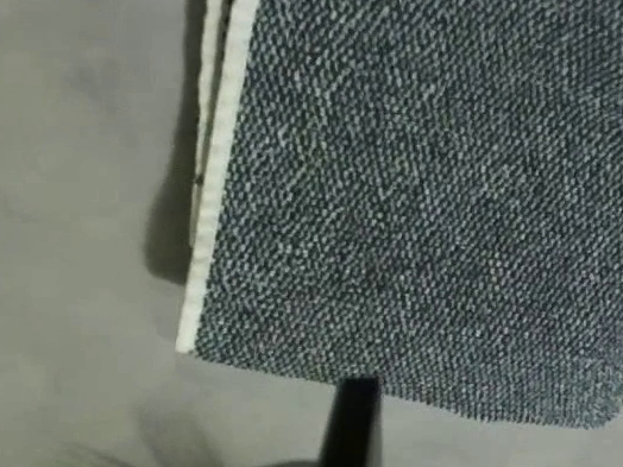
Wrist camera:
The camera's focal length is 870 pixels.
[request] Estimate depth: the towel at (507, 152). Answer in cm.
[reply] 34.5 cm
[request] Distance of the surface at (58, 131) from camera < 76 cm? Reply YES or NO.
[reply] YES
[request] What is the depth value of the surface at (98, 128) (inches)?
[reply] 13.8 in
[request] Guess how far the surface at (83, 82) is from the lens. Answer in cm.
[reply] 34.0 cm
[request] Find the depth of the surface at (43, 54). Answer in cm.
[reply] 33.4 cm
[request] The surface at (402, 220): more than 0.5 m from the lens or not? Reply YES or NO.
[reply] NO
